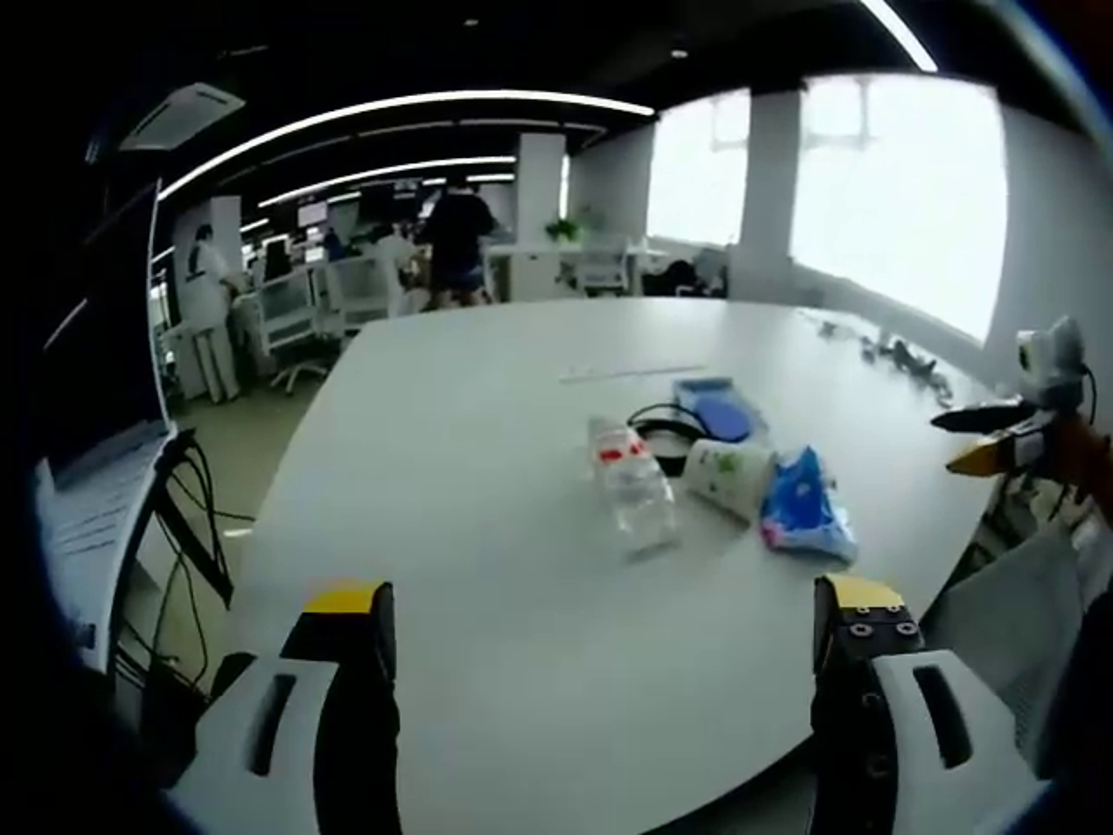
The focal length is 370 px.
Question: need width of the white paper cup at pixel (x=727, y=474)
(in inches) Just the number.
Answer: 2.4

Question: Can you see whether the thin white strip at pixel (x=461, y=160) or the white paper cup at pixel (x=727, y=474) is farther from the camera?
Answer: thin white strip

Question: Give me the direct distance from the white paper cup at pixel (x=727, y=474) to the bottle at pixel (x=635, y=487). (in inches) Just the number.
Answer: 3.6

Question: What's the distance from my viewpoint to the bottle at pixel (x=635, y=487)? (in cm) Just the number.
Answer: 32.9

